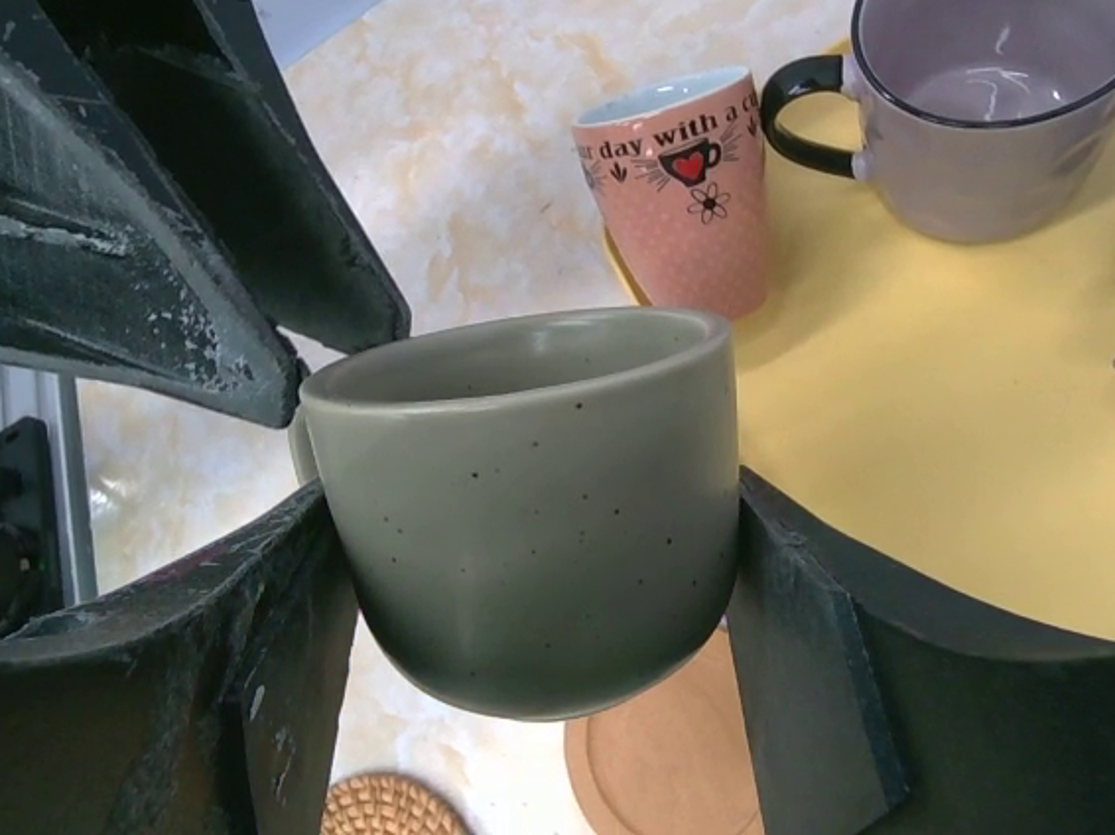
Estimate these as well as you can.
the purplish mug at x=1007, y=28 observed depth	28.5 cm.
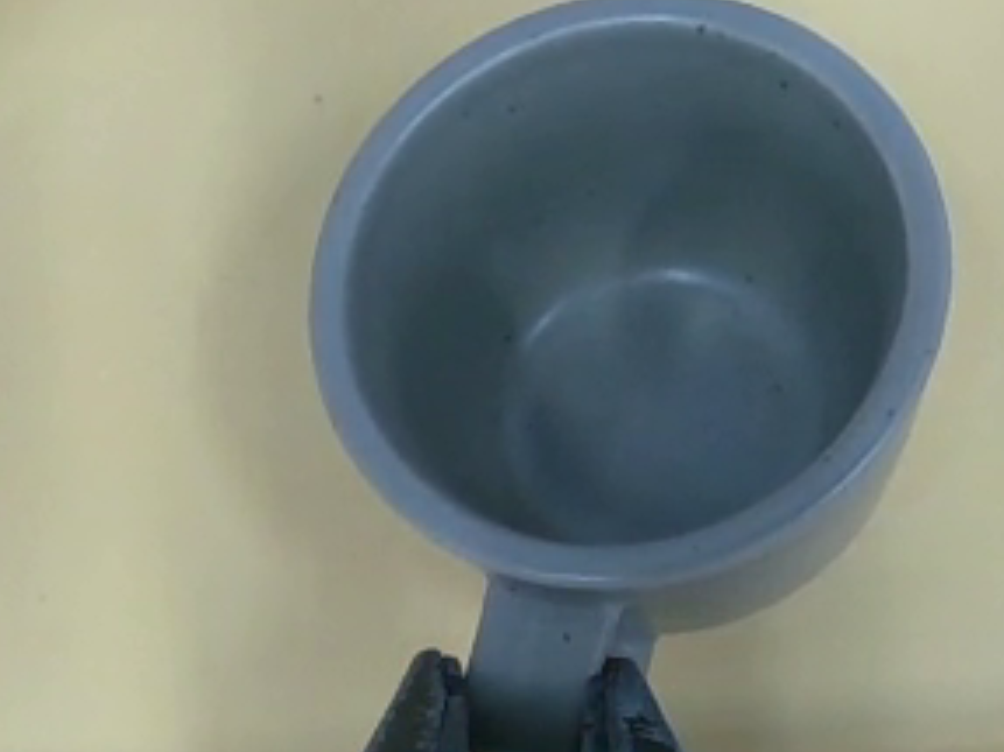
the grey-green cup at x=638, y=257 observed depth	17.0 cm.
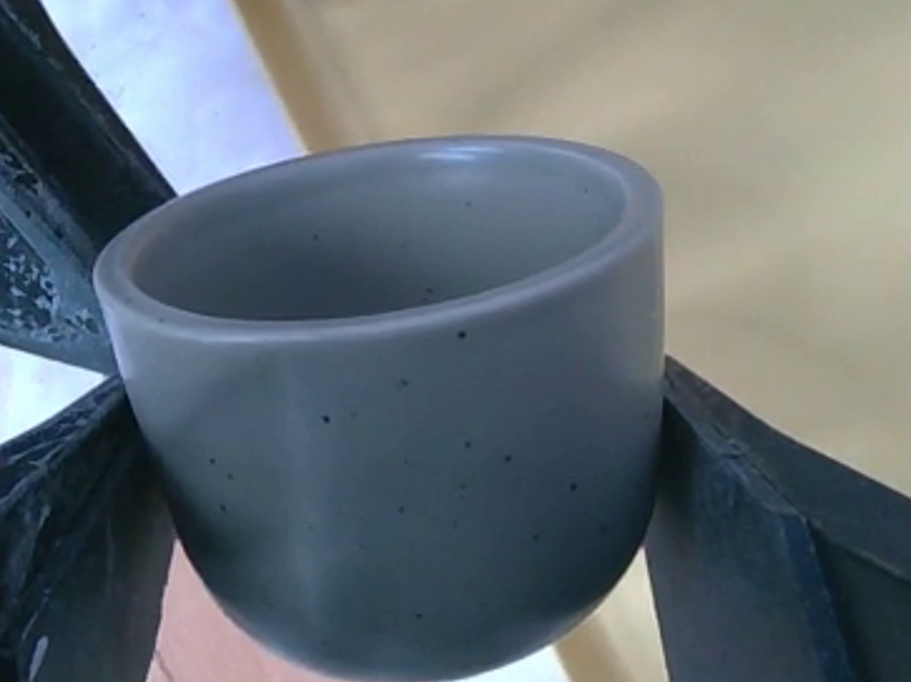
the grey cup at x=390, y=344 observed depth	9.2 cm.
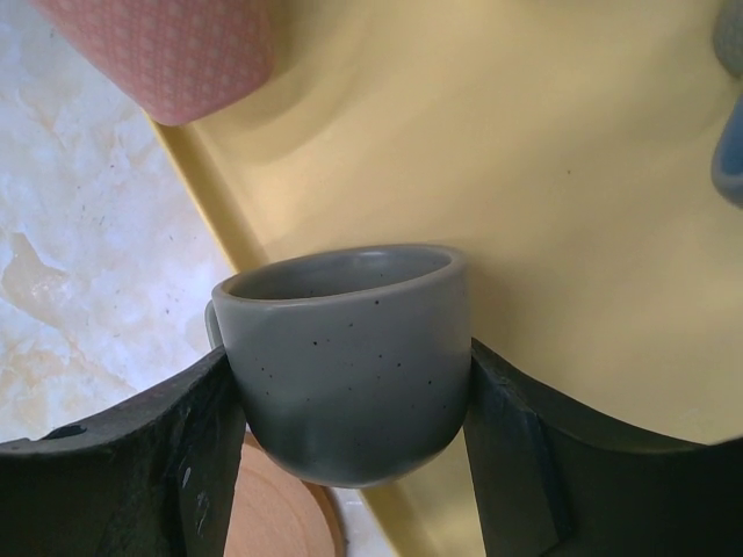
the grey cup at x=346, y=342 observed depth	9.1 cm.
